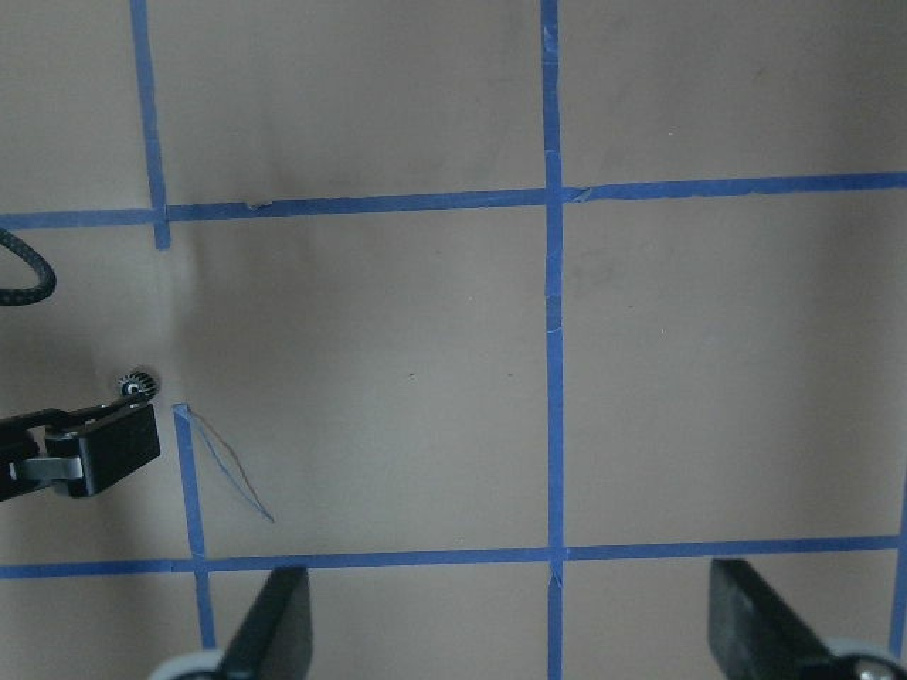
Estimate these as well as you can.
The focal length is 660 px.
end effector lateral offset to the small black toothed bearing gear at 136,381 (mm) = left 220
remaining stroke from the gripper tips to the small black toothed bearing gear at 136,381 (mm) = 269
